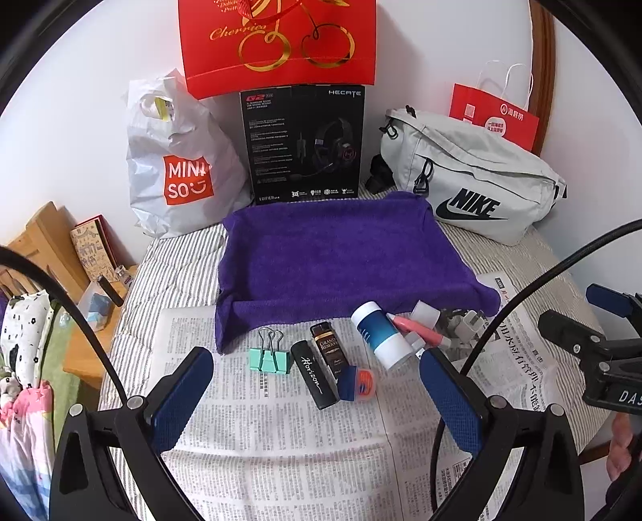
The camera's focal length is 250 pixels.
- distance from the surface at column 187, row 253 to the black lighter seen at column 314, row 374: 30.5 cm
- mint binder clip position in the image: column 270, row 353
